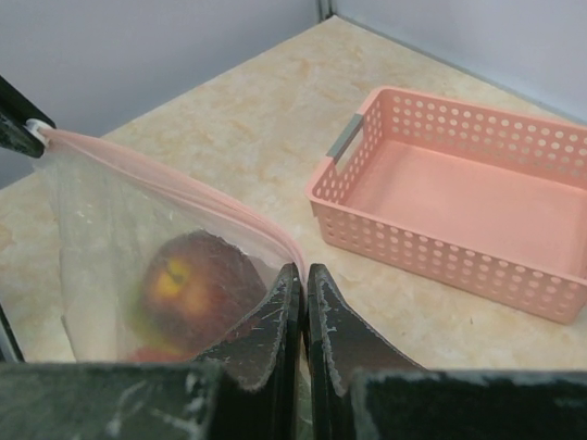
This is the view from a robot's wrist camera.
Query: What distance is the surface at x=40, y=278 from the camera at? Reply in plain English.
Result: The depth is 57.0 cm.
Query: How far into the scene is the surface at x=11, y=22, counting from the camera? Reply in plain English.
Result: Estimated at 63.8 cm.
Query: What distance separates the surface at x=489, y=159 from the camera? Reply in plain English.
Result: Roughly 57.7 cm from the viewpoint.
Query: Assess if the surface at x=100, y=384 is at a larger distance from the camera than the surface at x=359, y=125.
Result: no
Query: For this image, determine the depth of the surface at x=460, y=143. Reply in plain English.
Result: Its depth is about 58.4 cm.
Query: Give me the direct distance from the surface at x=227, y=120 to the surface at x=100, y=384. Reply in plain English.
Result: Approximately 71.5 cm.
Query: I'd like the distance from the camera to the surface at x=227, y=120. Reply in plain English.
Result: Somewhere near 72.4 cm.
